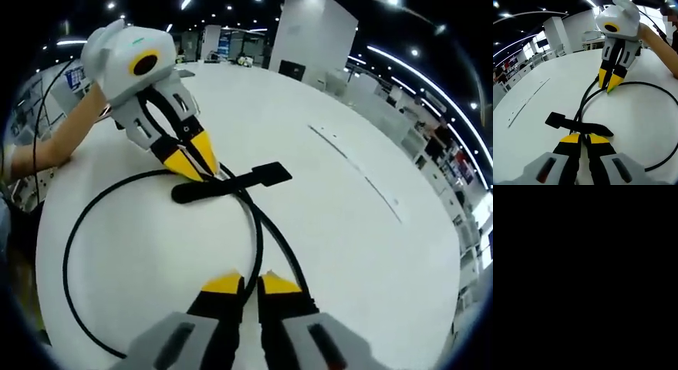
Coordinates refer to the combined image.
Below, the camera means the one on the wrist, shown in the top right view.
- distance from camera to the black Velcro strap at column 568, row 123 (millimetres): 148
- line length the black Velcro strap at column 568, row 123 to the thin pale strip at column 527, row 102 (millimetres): 222
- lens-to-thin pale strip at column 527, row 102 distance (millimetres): 255
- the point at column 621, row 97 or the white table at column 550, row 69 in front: point at column 621, row 97
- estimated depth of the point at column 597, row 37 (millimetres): 2010
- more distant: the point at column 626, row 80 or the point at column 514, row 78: point at column 514, row 78
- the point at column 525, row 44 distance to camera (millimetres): 4200
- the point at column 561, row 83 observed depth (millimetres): 284
